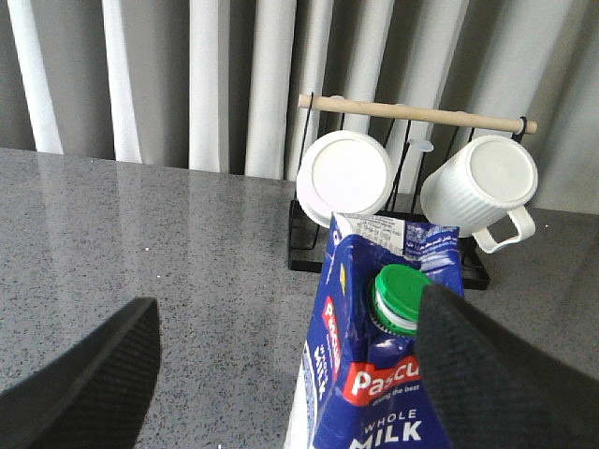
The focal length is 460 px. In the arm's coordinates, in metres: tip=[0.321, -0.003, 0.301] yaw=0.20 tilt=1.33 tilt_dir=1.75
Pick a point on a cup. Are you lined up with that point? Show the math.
Cup: pixel (485, 184)
Where the gripper would land, going straight down: below the picture
Offset right in the picture ≈ 0.187 m
Offset up in the picture ≈ 0.283 m
Picture right, in the arm's axes = (cos(yaw), sin(yaw)) = (cos(0.20), sin(0.20)) = (0.980, 0.199)
Picture up, in the arm's axes = (-sin(yaw), cos(yaw)) = (-0.199, 0.980)
Move = offset right * picture right + offset up * picture up = 0.187 * (0.980, 0.199) + 0.283 * (-0.199, 0.980) = (0.127, 0.315) m
Target = tip + move = (0.321, -0.003) + (0.127, 0.315) = (0.448, 0.312) m
Length of the move = sqrt(0.127^2 + 0.315^2) = 0.340 m
Lined up (within 0.02 m)? 0.340 >= 0.02, so no
